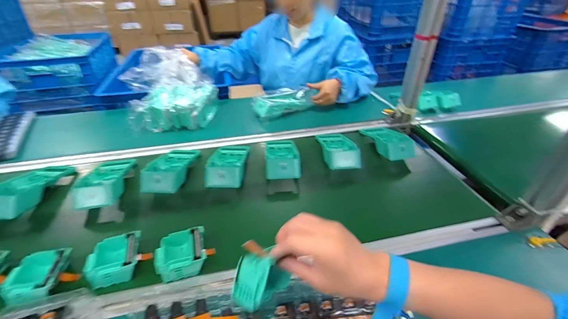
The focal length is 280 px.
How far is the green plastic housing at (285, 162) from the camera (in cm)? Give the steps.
Opposite edges: (282, 140), (282, 179)
Physical span ≈ 10.4 cm
Span in pixels = 179 − 140 = 39 px
Depth = focal length × physical span ÷ span in pixels = 280 × 10.4 ÷ 39 = 74.7 cm
